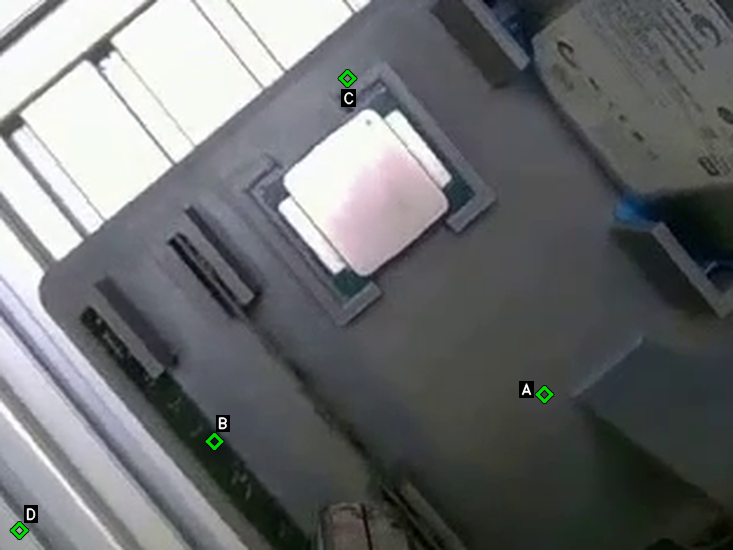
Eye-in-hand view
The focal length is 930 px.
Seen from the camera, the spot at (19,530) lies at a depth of 313 mm.
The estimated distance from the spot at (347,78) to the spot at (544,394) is 123 mm.
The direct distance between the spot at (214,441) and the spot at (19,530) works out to 80 mm.
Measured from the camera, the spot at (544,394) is 313 mm away.
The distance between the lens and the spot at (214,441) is 298 mm.
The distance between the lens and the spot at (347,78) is 301 mm.
